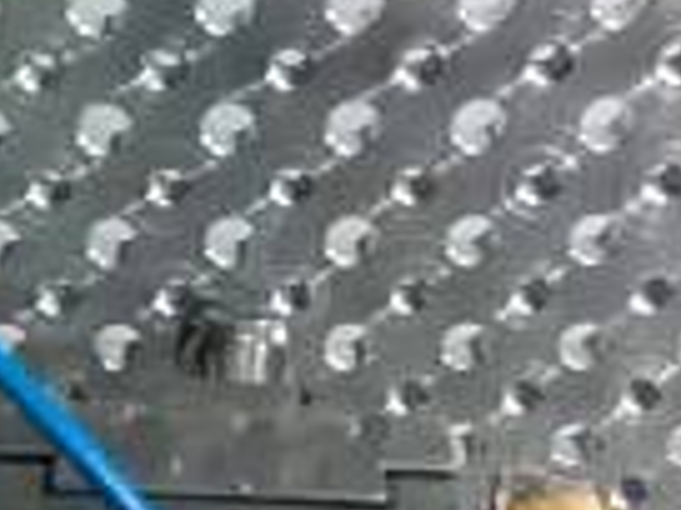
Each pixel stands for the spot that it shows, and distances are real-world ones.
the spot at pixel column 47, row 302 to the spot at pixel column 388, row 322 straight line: 2.4 inches.
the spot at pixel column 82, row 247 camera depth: 10.3 inches.
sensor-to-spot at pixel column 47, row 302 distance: 10.4 inches.
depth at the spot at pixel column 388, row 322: 10.6 inches.
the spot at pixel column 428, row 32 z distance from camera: 9.8 inches.
